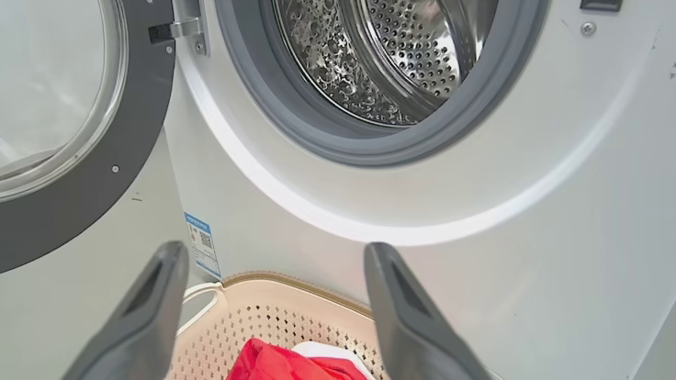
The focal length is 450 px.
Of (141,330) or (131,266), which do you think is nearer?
(141,330)

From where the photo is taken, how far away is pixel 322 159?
491mm

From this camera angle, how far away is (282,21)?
489mm

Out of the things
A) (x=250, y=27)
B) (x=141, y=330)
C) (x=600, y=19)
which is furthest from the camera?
(x=250, y=27)

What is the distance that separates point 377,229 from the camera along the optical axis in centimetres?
48.1

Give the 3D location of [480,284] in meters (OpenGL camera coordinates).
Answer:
(0.127, -0.087, -0.426)

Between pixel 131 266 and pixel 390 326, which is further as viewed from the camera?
pixel 131 266

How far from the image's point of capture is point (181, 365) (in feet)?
1.578

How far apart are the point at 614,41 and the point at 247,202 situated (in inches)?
15.31

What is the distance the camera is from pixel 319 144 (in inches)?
19.07

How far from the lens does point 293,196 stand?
52.2cm

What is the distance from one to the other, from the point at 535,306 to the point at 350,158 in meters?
0.215

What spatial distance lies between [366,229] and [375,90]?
0.457 feet

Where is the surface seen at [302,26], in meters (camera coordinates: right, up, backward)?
(-0.039, 0.165, -0.481)

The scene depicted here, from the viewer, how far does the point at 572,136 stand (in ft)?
1.161

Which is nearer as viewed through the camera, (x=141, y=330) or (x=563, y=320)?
(x=141, y=330)

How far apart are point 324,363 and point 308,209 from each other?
178 mm

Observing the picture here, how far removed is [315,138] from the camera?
48.1 centimetres

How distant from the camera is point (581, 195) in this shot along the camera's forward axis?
1.156ft

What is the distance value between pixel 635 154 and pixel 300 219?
1.004 feet

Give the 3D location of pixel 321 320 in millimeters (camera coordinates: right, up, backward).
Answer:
(-20, -157, -530)

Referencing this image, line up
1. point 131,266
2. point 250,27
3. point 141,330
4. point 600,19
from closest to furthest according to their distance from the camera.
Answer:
point 141,330 < point 600,19 < point 250,27 < point 131,266

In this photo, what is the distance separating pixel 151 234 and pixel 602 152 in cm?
79.8
